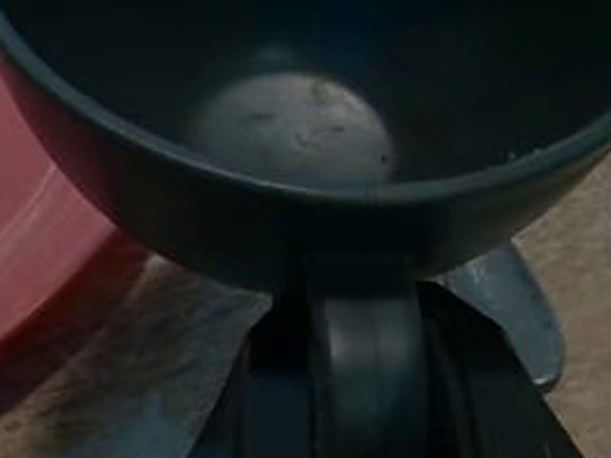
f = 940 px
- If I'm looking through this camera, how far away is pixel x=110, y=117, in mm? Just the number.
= 82
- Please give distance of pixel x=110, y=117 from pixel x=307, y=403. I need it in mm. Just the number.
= 30
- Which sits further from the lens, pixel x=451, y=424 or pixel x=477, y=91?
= pixel x=477, y=91
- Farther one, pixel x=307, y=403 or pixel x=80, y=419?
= pixel x=80, y=419
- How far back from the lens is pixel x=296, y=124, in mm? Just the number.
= 162
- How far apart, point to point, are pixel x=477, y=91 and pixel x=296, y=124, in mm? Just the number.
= 31
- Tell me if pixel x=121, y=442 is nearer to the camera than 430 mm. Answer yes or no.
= Yes.
